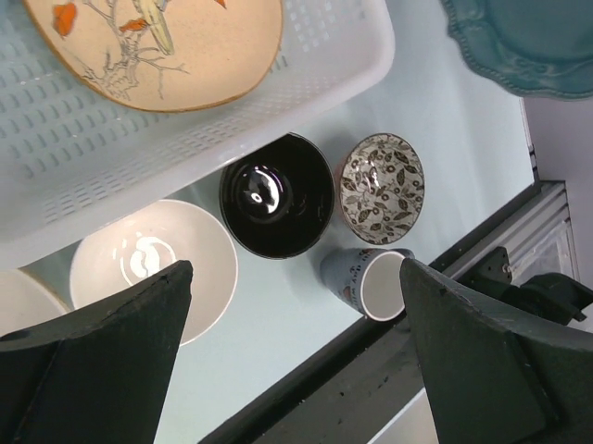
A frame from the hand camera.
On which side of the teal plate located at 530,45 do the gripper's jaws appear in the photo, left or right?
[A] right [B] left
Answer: [B]
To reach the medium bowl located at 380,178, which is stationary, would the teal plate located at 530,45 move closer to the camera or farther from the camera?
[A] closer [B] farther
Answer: [B]
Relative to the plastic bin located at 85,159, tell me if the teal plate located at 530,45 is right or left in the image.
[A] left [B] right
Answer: [B]
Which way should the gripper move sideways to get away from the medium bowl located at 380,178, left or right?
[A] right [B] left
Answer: [B]
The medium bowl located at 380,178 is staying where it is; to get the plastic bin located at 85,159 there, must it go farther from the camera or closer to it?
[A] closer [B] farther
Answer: [B]
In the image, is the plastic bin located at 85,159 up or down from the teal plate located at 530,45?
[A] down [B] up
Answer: [A]
